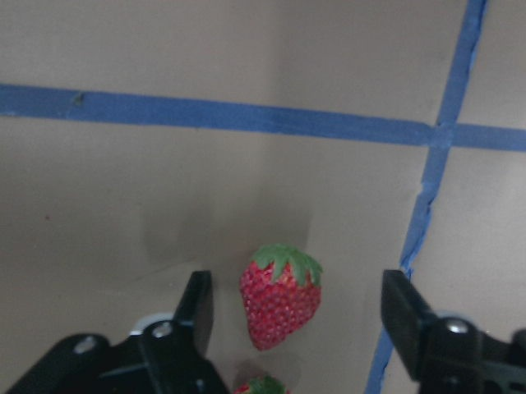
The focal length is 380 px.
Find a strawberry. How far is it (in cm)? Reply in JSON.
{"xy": [280, 287], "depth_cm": 13.4}
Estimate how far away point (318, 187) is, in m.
0.154
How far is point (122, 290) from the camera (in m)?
0.150
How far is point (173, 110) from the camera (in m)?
0.131
